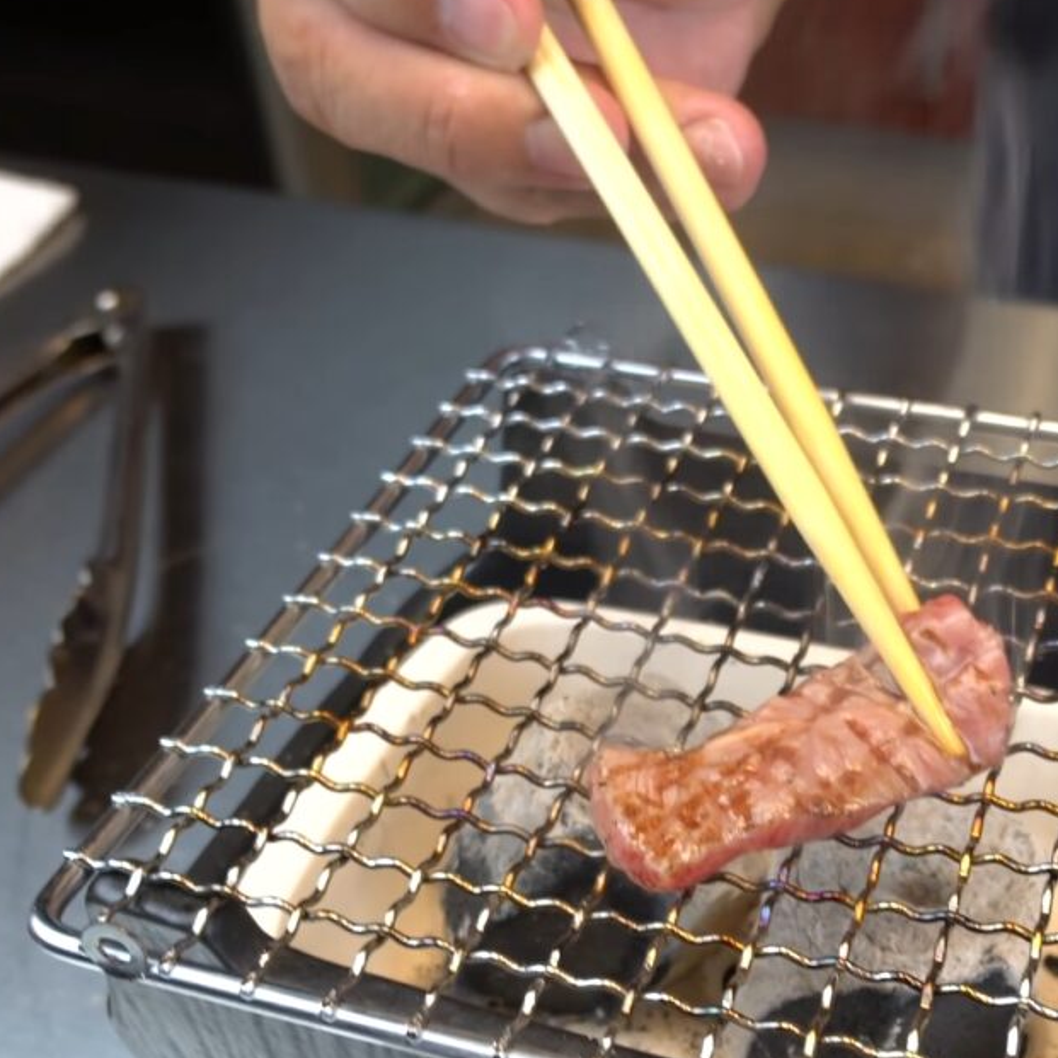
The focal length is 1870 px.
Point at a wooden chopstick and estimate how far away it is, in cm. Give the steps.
Position in the image: (733, 379)
Opposite edges: (539, 41), (958, 755)
Size in the image = √((958 - 539)² + (755 - 41)²) = 828 px
Actual size ≈ 11.4 cm
Depth = focal length · actual size / size in the image = 1870 · 11.4 / 828 = 25.7 cm
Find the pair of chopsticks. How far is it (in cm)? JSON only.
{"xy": [713, 343], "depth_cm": 25.7}
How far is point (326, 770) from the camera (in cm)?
26.7
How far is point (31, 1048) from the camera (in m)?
0.325
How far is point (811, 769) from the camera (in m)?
0.246
